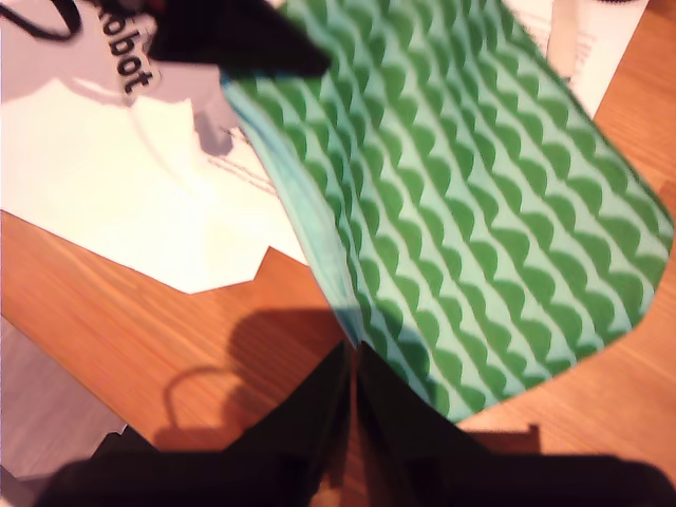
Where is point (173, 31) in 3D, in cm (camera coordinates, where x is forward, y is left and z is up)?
(21.3, 7.6, 10.0)

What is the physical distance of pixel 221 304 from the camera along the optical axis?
0.269 m

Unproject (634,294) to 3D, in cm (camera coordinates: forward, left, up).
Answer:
(23.7, -14.3, -1.9)

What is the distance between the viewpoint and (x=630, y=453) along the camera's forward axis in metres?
0.233

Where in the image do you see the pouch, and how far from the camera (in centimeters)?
(454, 180), 25.2 centimeters

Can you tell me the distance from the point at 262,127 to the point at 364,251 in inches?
3.16

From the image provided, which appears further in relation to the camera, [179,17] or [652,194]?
[652,194]

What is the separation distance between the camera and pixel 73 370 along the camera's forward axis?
0.266m

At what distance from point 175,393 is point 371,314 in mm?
116

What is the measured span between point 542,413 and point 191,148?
9.81 inches

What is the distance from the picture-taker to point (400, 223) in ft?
0.809

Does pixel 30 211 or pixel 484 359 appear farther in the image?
pixel 30 211

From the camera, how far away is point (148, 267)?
27.8 centimetres

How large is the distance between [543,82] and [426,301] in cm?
14.4

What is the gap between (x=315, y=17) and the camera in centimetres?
24.2

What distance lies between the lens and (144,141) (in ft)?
0.988

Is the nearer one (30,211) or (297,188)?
(297,188)

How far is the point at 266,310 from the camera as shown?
267 millimetres
